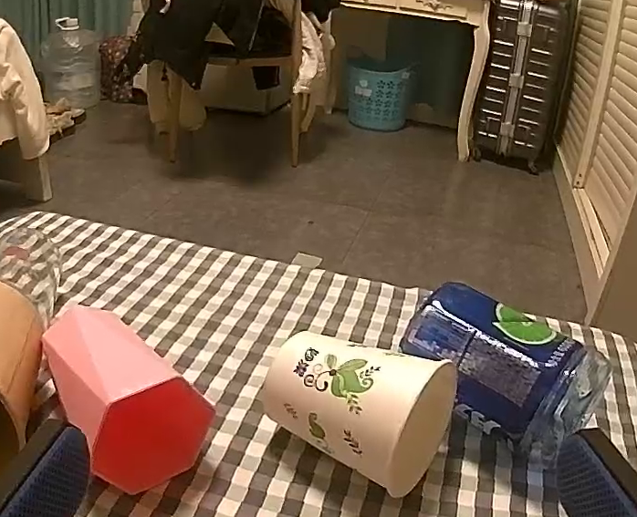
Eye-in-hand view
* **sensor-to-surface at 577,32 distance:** 2.17 metres.
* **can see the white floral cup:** Yes.
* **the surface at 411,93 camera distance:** 2.59 metres.
